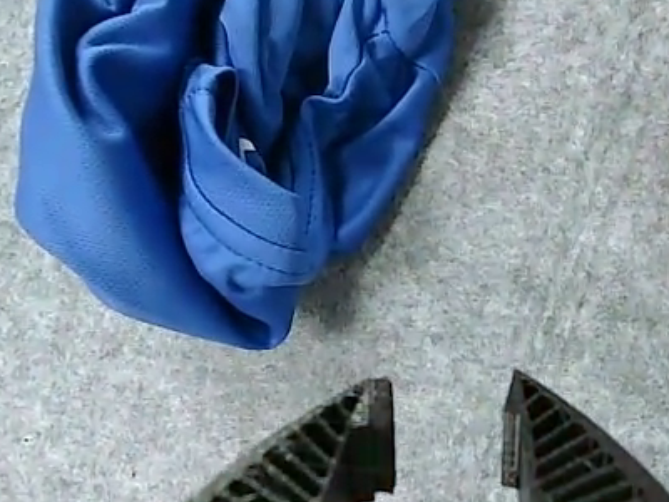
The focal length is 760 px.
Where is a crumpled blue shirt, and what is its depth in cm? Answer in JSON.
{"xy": [236, 101], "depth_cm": 23.2}
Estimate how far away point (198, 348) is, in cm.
30.3
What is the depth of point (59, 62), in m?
0.209
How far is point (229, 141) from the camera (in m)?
0.230
